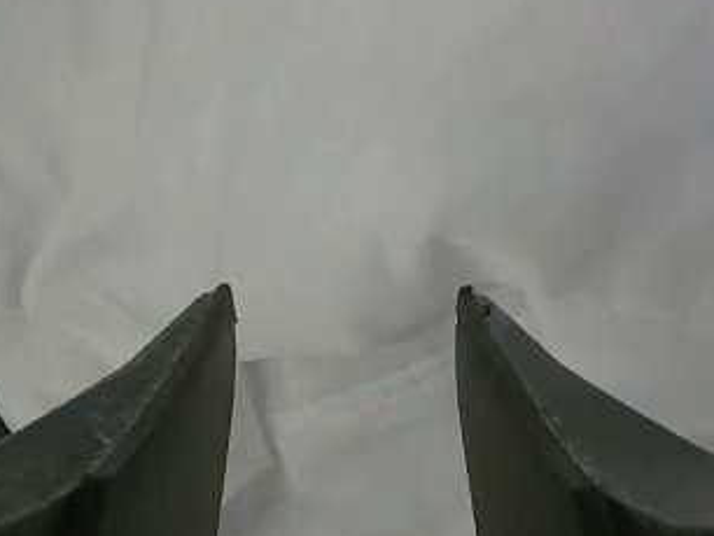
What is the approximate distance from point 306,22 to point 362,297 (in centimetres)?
7.0

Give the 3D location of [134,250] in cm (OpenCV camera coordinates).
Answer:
(-6.8, -0.6, 28.1)

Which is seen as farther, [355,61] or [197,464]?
[355,61]

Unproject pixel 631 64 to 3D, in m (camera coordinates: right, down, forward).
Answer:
(0.055, -0.041, 0.182)

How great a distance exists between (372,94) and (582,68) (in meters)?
0.05

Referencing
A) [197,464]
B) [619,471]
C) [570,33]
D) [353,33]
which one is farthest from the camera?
[353,33]

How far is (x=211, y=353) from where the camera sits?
127mm

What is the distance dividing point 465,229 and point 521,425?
11.3 cm

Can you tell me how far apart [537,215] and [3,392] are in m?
0.22

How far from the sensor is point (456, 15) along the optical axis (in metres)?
0.19

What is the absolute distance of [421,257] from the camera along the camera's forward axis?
0.21 metres

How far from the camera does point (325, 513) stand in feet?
1.04

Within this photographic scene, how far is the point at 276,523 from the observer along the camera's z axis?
13.17 inches

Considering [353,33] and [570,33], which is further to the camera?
[353,33]

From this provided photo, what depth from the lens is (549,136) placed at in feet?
0.63

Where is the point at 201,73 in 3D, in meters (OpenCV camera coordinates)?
(-0.042, -0.053, 0.243)

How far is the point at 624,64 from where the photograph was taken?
0.597 feet

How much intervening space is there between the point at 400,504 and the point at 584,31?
168 millimetres

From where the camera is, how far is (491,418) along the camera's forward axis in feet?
0.38

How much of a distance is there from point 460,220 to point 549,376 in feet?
0.32

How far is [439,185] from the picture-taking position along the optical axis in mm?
204

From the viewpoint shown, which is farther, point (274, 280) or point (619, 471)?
point (274, 280)

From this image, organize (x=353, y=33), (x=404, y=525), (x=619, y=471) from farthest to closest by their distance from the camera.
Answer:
(x=404, y=525)
(x=353, y=33)
(x=619, y=471)
